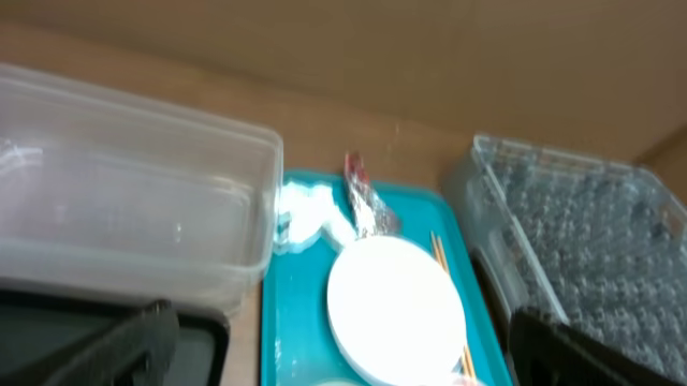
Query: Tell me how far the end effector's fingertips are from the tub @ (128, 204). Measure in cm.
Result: The fingertips are 39.6 centimetres from the tub @ (128, 204).
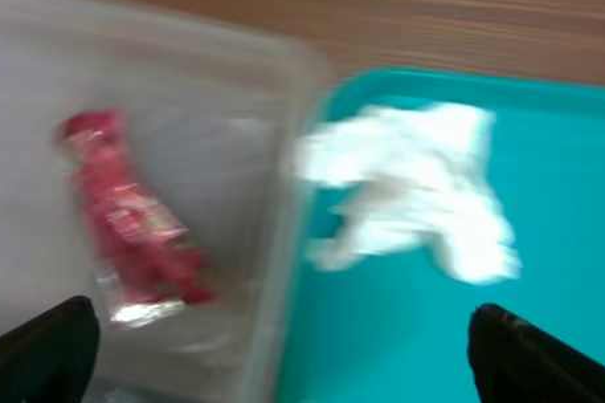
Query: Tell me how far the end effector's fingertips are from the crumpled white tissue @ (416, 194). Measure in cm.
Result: The fingertips are 16.5 centimetres from the crumpled white tissue @ (416, 194).
